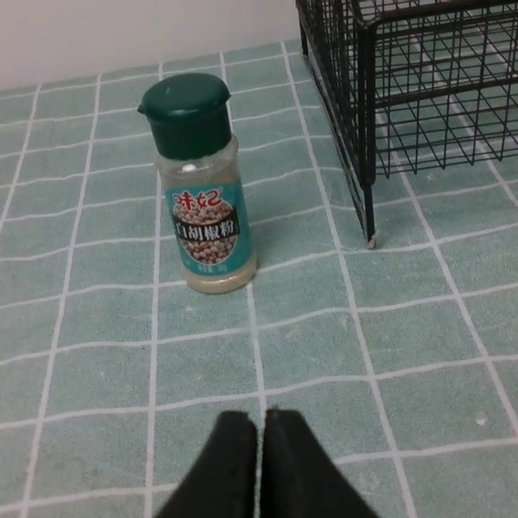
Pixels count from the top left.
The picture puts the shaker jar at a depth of 30.4 cm.
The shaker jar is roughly 3.4 cm across.
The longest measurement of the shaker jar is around 10.5 cm.
